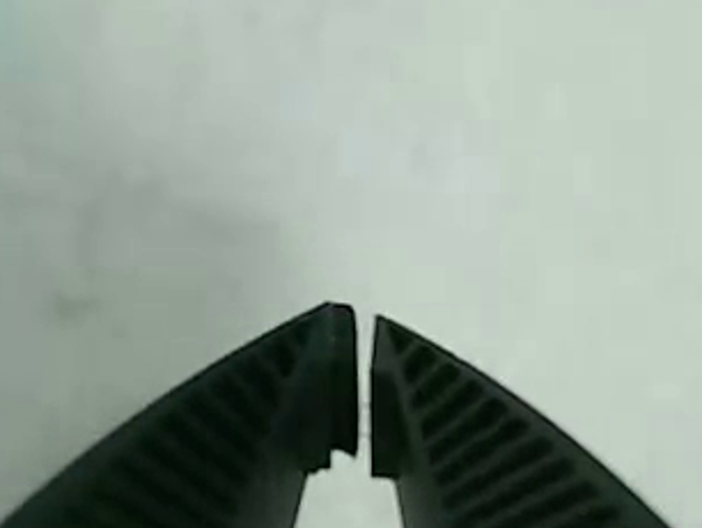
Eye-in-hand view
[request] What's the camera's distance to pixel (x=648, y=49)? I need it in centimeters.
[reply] Looks like 16.2 centimeters.
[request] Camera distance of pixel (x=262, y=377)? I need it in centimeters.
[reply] 11.9 centimeters.
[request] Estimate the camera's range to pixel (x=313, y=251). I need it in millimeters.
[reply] Around 159 millimeters.
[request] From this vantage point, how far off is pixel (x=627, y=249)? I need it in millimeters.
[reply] Approximately 161 millimeters.
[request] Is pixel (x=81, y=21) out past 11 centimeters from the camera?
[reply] yes
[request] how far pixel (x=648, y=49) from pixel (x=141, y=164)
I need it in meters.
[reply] Around 0.081 meters.
